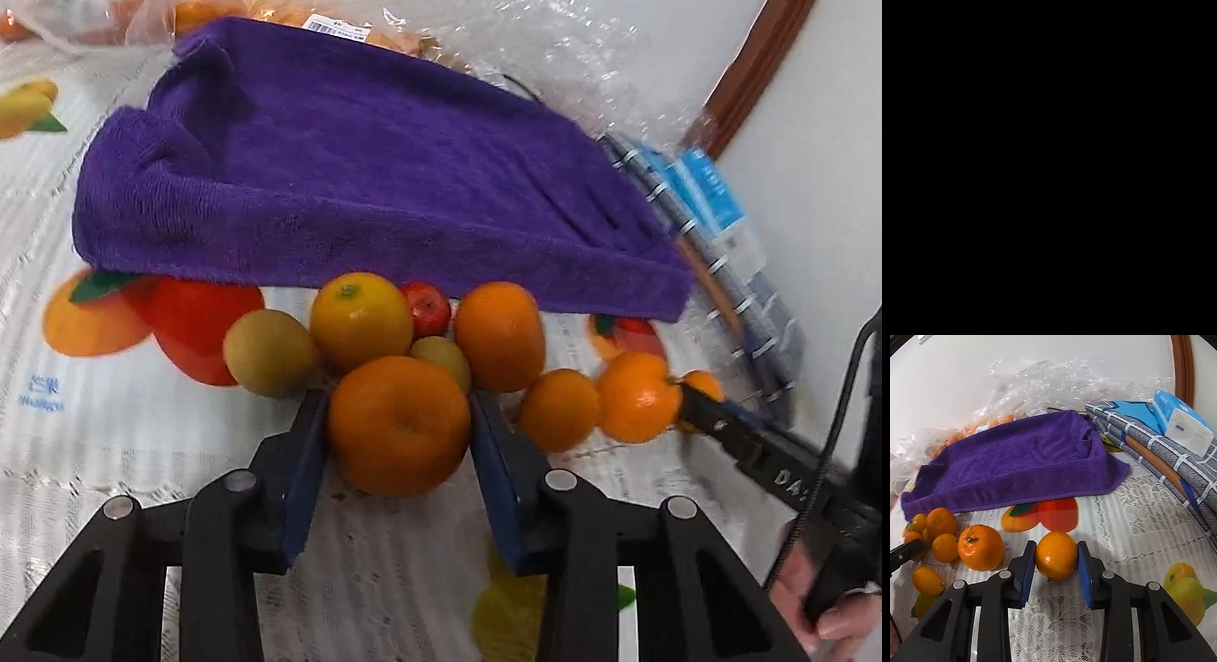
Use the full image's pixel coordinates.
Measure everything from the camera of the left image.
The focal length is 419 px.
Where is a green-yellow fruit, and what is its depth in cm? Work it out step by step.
Pixel: (269, 352)
Edge pixels: (250, 312), (291, 397)
Apparent span = √((291 − 250)² + (397 − 312)²) = 94 px
Real span ≈ 2.8 cm
Depth = focal length × real span ÷ apparent span = 419 × 2.8 ÷ 94 = 12.5 cm
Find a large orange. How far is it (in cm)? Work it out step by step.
Pixel: (398, 424)
Edge pixels: (327, 426), (470, 426)
Apparent span = 470 − 327 = 143 px
Real span ≈ 3.6 cm
Depth = focal length × real span ÷ apparent span = 419 × 3.6 ÷ 143 = 10.5 cm
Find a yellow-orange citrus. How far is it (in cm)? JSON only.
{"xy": [361, 322], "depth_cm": 12.3}
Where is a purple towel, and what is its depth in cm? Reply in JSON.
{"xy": [352, 177], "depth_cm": 20.7}
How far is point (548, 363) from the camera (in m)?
0.18
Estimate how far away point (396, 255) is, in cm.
15.2
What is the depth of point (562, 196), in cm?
29.9
